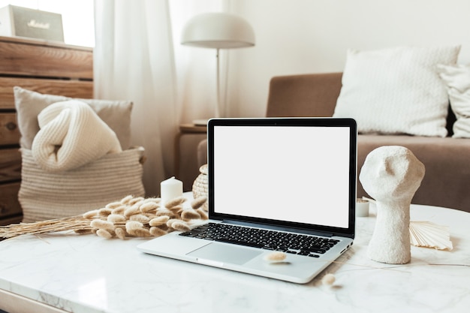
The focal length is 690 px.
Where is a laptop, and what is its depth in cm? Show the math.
Position in the image: (274, 197)
Edges: (184, 260), (357, 136)
Apparent size = sqrt((357 - 184)^2 + (260 - 136)^2) = 213 px
True size ≈ 39.5 cm
Distance = focal length * true size / apparent size = 690 * 39.5 / 213 = 128.0 cm
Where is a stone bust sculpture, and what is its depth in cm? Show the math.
Position in the image: (392, 200)
Edges: (390, 263), (392, 145)
Apparent size = sqrt((392 - 390)^2 + (263 - 145)^2) = 118 px
True size ≈ 19.7 cm
Distance = focal length * true size / apparent size = 690 * 19.7 / 118 = 115.2 cm
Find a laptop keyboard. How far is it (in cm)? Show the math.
Position in the image: (263, 239)
Edges: (181, 233), (337, 242)
Apparent size = sqrt((337 - 181)^2 + (242 - 233)^2) = 156 px
True size ≈ 28.3 cm
Distance = focal length * true size / apparent size = 690 * 28.3 / 156 = 125.2 cm
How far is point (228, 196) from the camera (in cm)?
134.9
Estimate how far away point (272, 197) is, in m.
1.306
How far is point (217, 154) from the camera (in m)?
1.365
